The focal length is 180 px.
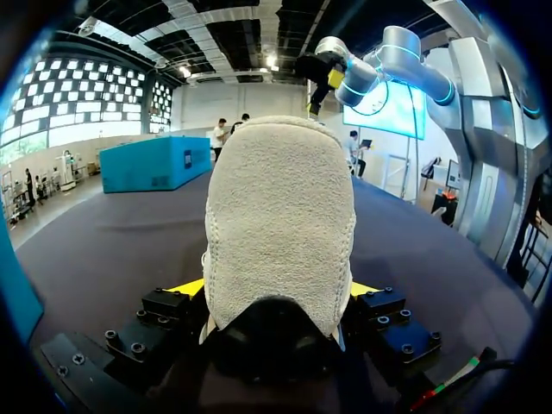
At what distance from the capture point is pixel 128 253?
16.2cm

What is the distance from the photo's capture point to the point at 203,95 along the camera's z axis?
5.442 m

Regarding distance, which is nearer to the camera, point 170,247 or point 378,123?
point 170,247

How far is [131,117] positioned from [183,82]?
7.795 ft

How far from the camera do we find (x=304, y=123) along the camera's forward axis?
63 mm

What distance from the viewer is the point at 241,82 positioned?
17.763 ft

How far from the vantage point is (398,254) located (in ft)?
0.621

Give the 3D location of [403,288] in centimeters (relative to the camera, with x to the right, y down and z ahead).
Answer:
(12.6, 7.6, 13.4)

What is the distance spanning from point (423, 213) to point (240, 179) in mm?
482

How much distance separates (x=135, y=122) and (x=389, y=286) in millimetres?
6707

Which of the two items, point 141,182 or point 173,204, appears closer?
point 173,204

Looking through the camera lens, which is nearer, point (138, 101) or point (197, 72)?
point (138, 101)

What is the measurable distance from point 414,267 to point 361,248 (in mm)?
75

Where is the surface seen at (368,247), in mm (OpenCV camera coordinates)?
(119, 47, 207)

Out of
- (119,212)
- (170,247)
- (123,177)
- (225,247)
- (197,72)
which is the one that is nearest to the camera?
(225,247)

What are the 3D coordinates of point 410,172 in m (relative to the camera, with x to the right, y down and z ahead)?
(2.553, -0.717, 2.668)

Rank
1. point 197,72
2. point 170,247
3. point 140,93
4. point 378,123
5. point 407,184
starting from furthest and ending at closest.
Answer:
point 197,72 > point 140,93 > point 407,184 > point 378,123 > point 170,247

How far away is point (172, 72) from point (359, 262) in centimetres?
690.5

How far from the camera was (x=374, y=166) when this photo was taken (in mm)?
3467

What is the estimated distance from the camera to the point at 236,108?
5767 mm

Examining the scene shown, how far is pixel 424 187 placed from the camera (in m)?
2.206

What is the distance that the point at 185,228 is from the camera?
0.236 metres

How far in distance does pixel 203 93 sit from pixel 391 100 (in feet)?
21.117
